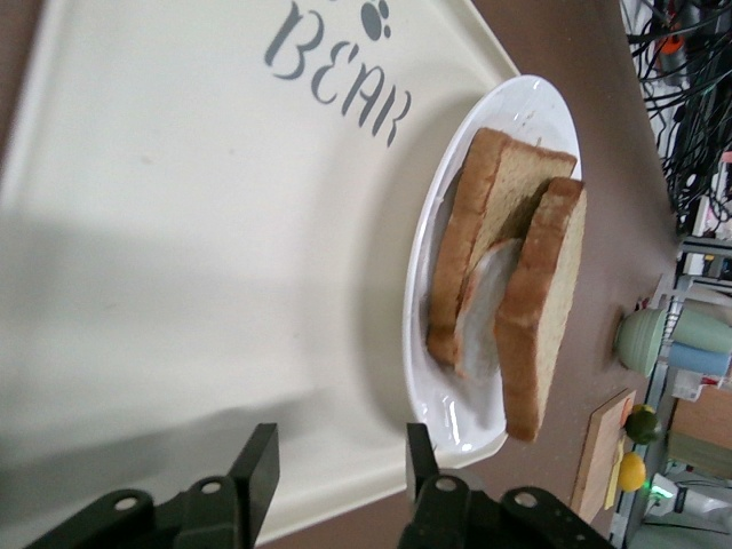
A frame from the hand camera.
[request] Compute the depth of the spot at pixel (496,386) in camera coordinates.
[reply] It's 11.9 in away.
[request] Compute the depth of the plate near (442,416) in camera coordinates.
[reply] It's 10.3 in away.
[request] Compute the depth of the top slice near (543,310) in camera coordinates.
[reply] It's 9.1 in away.
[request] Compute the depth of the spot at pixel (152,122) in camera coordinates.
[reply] It's 5.2 in away.
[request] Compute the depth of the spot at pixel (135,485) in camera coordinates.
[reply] It's 5.8 in away.
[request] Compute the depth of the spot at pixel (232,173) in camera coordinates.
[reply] It's 6.0 in away.
